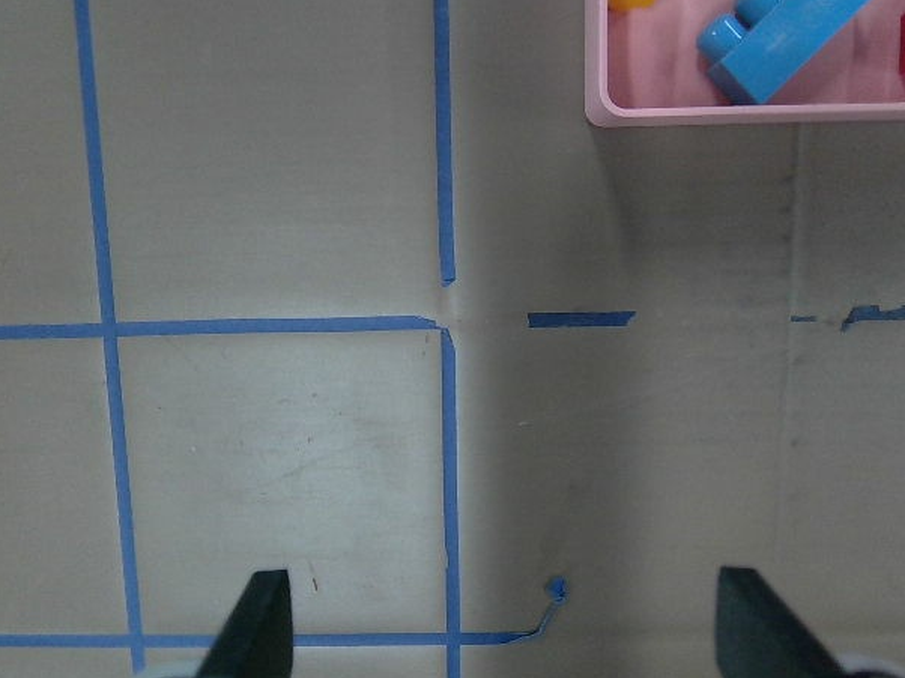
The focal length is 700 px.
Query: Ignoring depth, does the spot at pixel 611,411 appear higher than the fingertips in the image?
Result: Yes
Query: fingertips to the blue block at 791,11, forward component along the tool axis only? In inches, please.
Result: ~11.3 in
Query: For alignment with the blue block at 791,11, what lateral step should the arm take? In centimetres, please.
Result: Right 19.0 cm
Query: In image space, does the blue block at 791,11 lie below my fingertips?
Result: No
